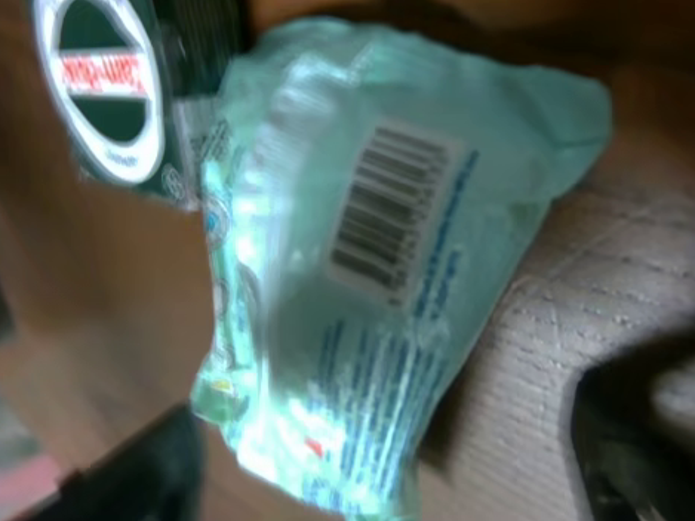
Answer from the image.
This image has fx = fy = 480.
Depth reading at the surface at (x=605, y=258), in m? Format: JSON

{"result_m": 0.080}

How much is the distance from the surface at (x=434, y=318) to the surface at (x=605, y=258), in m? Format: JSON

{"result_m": 0.032}

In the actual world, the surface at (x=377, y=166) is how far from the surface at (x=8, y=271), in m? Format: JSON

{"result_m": 0.392}

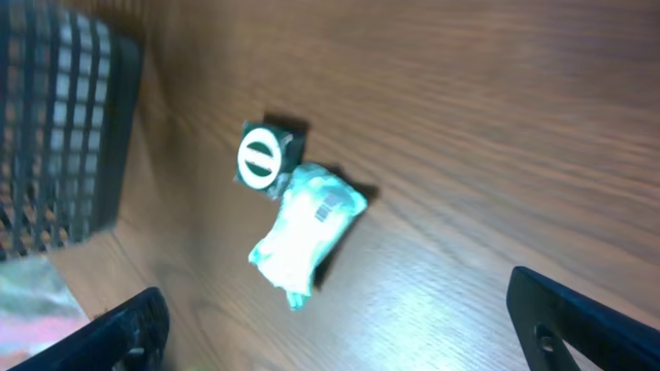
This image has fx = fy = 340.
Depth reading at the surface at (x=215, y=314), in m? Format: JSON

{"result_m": 0.413}

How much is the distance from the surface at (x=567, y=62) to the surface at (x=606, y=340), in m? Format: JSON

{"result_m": 0.196}

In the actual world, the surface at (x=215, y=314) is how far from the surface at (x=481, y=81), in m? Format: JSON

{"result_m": 0.385}

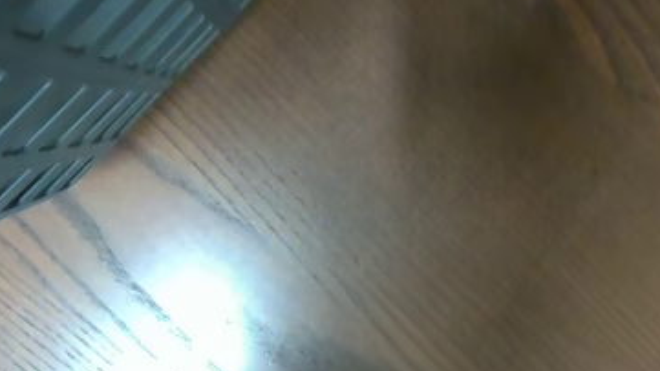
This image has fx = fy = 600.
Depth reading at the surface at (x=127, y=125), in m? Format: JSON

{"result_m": 0.285}

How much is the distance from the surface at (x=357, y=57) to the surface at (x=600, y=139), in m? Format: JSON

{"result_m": 0.132}

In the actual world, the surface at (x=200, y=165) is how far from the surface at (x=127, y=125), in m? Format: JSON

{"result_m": 0.041}

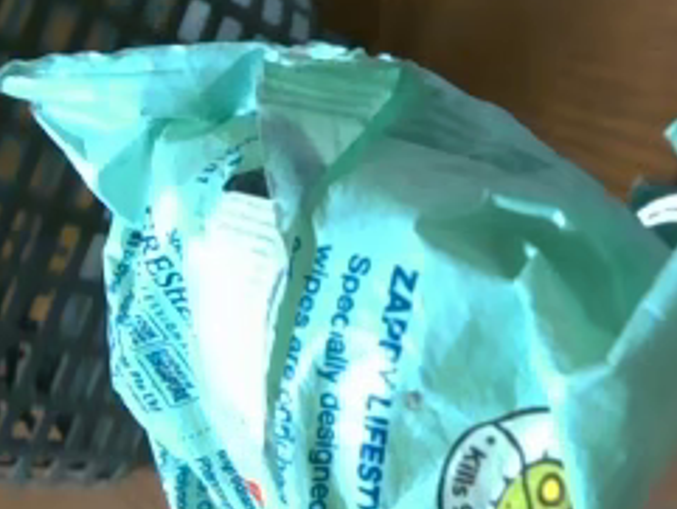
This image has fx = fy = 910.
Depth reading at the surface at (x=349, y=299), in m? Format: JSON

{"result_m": 0.071}

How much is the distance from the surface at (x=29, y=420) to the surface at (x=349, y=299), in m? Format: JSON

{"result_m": 0.507}

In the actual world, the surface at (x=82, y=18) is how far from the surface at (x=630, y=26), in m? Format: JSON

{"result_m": 0.271}

